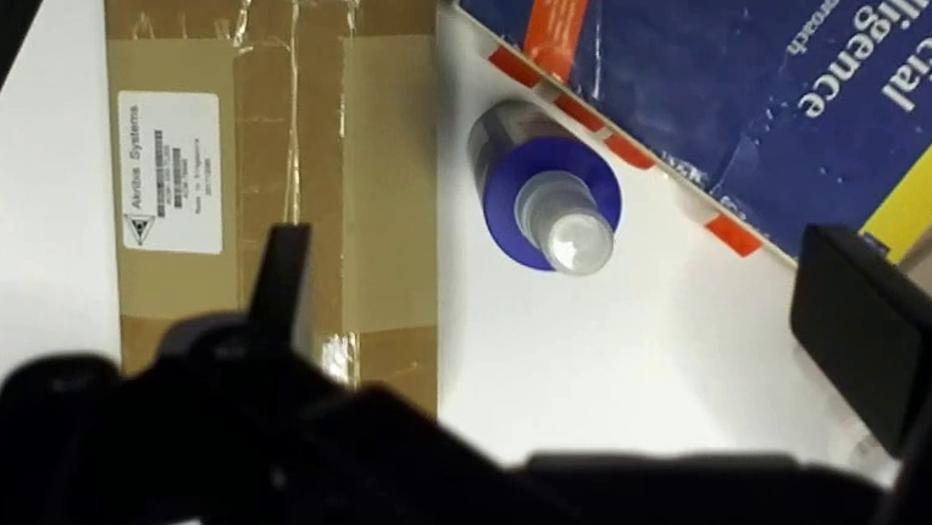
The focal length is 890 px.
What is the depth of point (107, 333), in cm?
48.8
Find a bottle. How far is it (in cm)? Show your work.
Position in the image: (547, 180)
Opposite edges: (498, 246), (581, 140)
Apparent size = √((581 − 498)² + (246 − 140)²) = 135 px
Real size ≈ 4.9 cm
Distance = focal length × real size / apparent size = 890 × 4.9 / 135 = 32.3 cm
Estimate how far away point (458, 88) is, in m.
0.462
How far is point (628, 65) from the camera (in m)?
0.414
